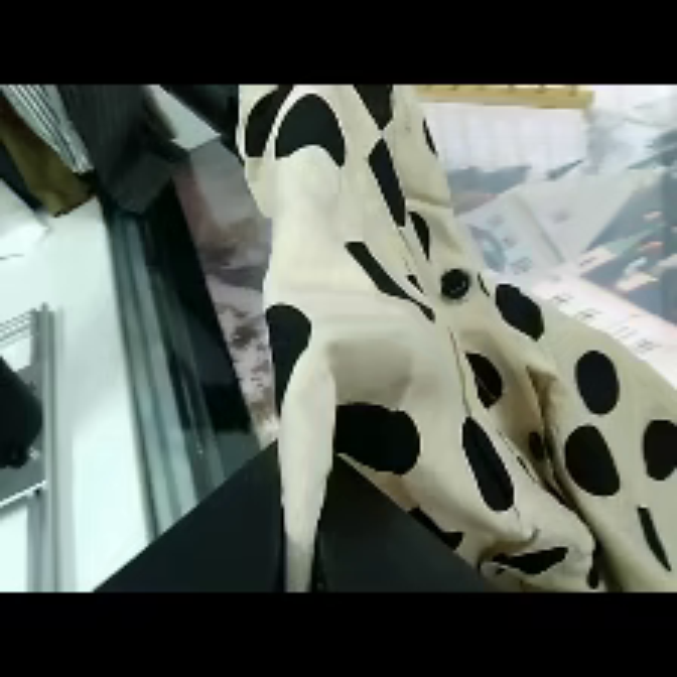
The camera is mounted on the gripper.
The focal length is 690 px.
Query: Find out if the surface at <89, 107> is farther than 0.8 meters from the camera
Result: yes
